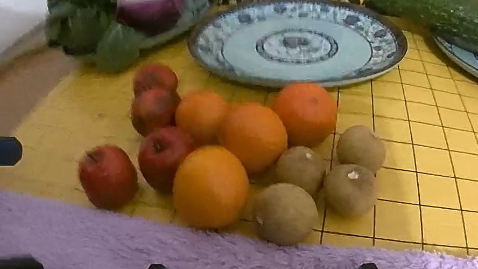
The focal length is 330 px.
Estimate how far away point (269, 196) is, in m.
0.134
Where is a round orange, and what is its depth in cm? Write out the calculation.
Location: (307, 111)
Edges: (294, 83), (321, 142)
Size in pixels = √((321 - 294)² + (142 - 83)²) = 65 px
True size ≈ 3.5 cm
Depth = focal length · true size / size in pixels = 330 · 3.5 / 65 = 17.8 cm
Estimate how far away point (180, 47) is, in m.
0.284
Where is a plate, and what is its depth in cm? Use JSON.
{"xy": [274, 43], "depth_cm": 26.4}
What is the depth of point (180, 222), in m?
0.156
